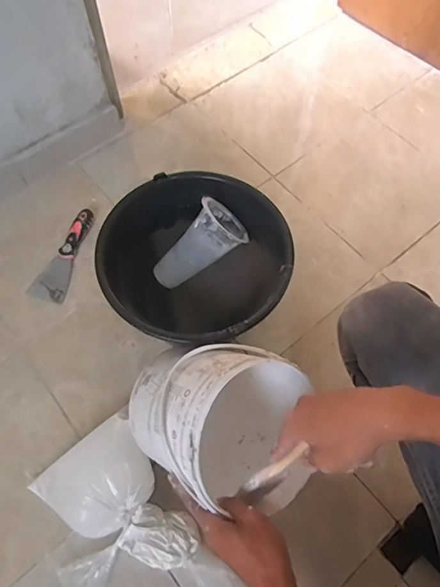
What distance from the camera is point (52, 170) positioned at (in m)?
0.89

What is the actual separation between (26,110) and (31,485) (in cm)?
64.4

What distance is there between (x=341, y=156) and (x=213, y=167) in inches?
10.84

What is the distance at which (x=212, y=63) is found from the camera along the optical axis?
1049 mm

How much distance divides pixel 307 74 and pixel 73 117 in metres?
0.55

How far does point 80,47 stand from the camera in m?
0.78

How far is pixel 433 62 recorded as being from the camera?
1.02m

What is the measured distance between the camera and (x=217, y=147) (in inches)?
37.00

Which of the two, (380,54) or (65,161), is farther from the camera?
(380,54)

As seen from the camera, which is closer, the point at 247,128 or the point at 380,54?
the point at 247,128

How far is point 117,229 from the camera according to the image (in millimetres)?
647

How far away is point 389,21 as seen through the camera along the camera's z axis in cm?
106.7

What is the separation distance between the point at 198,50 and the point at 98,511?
102.4 cm

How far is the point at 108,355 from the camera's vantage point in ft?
2.43

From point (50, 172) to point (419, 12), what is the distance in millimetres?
905

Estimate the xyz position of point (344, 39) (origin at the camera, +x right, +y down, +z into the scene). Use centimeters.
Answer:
(31.1, -63.6, 108.6)

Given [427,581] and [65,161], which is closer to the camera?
[427,581]

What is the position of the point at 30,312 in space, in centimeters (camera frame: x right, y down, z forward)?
(-33.6, 3.3, 77.0)

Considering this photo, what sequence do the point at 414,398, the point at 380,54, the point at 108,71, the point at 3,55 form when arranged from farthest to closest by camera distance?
the point at 380,54 > the point at 108,71 > the point at 3,55 > the point at 414,398

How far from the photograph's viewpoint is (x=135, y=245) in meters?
0.66

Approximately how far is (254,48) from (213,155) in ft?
1.17

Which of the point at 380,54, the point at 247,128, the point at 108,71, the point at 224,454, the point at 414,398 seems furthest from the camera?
the point at 380,54

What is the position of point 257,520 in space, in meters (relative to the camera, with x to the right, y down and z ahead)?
(0.037, 0.226, 0.433)
